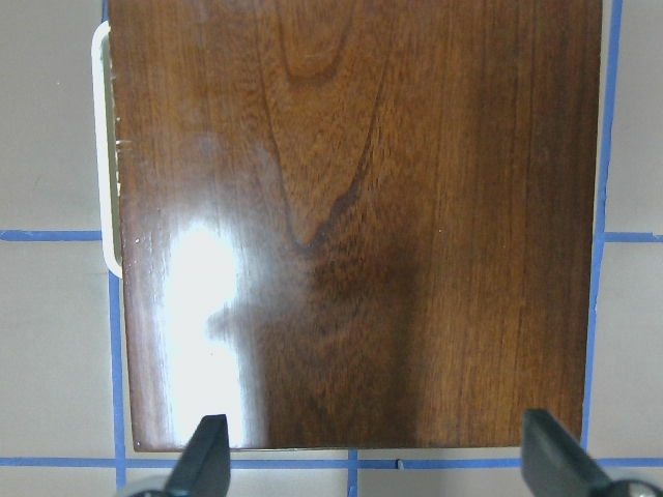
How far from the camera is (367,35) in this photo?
0.810 feet

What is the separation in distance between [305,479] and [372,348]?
304 millimetres

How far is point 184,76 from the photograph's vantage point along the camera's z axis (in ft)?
0.810

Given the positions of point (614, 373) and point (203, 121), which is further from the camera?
point (614, 373)

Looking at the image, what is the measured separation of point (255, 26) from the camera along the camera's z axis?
24.5 cm

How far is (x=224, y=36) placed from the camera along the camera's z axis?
0.803 ft

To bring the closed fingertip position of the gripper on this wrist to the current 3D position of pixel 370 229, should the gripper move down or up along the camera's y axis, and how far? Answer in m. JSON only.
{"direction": "up", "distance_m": 0.069}

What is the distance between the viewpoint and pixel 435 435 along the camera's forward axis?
27.6 cm

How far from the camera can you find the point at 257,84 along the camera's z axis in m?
0.248

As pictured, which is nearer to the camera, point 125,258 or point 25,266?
point 125,258

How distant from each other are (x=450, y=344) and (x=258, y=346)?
0.107 meters

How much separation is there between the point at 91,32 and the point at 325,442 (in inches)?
16.89

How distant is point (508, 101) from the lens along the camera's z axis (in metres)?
0.253

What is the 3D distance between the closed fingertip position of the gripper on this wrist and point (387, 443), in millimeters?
128

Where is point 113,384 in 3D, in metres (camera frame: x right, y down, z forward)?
(-0.226, 0.138, 0.492)

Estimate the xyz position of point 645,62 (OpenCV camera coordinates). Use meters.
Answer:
(0.302, -0.182, 0.463)

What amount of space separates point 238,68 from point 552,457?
21.9 cm

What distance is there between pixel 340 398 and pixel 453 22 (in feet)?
0.691

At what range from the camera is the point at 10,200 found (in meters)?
0.471

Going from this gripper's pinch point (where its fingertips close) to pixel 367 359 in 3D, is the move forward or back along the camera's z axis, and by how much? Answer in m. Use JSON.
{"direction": "forward", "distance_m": 0.109}

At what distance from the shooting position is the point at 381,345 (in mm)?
268

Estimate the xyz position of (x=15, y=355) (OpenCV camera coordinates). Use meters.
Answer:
(-0.325, 0.107, 0.488)

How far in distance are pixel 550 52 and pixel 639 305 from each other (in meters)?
0.350

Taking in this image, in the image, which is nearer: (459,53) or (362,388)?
(459,53)

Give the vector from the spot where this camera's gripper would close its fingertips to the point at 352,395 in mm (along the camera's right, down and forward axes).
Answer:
(-2, 24, 111)
